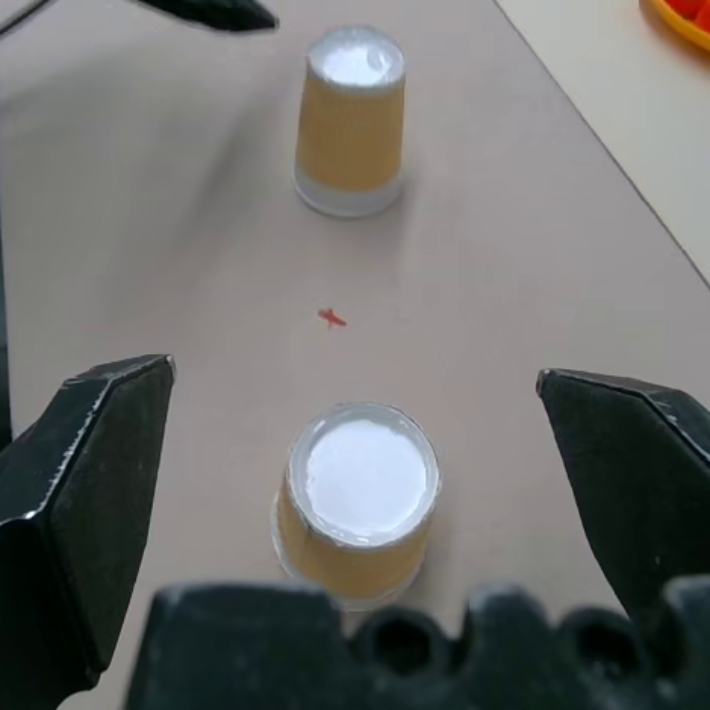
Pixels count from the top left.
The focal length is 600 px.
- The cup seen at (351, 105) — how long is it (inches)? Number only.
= 4.0
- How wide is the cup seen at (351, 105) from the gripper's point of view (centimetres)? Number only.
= 5.5
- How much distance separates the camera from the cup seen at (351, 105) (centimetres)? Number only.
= 30.4
